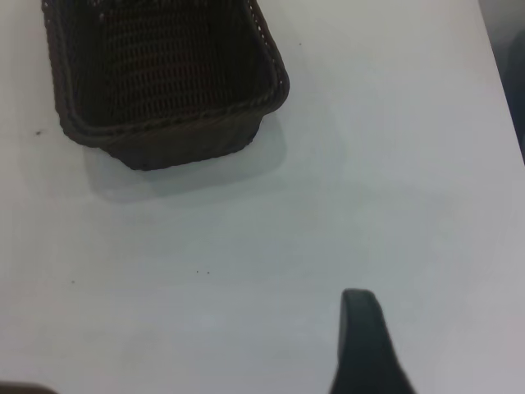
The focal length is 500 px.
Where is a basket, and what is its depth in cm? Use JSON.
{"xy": [165, 84], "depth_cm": 55.5}
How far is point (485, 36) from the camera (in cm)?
64.8
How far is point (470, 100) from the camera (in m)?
0.587
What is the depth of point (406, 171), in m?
0.527
